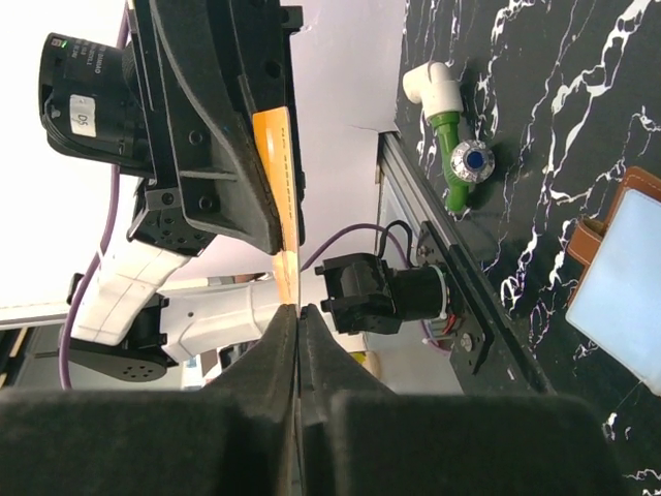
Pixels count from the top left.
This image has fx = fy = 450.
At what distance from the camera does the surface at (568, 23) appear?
About 29.7 cm
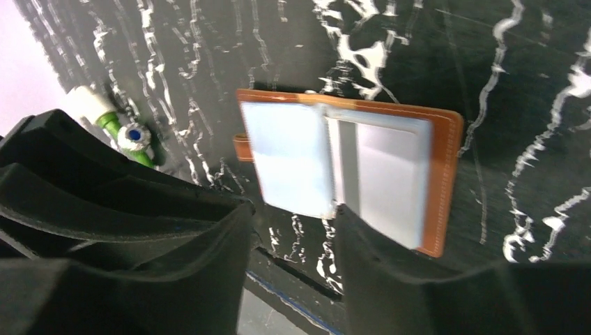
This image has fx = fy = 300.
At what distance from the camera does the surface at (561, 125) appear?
About 12.5 cm
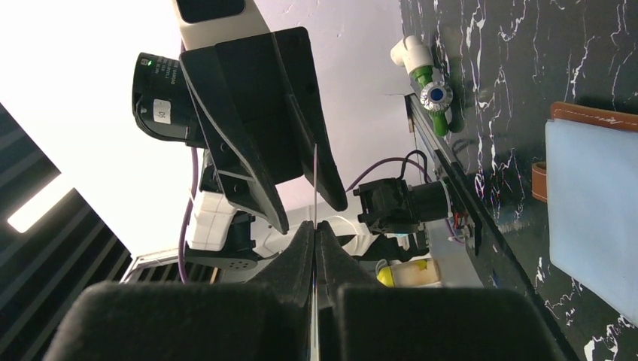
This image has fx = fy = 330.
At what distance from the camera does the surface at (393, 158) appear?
About 81.3 cm
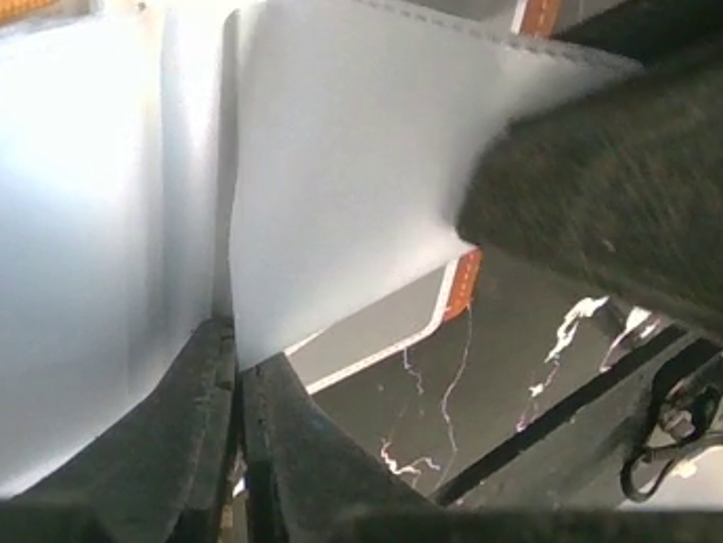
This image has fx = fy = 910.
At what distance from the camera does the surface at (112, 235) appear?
About 12.2 cm
